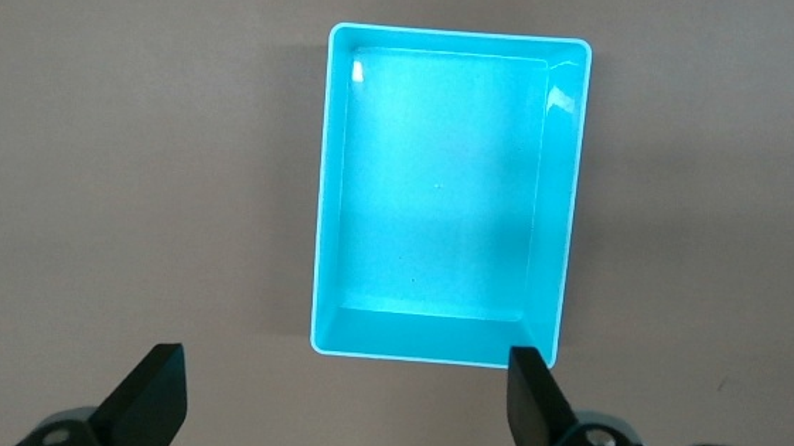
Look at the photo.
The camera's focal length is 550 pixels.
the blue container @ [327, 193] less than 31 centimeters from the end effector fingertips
no
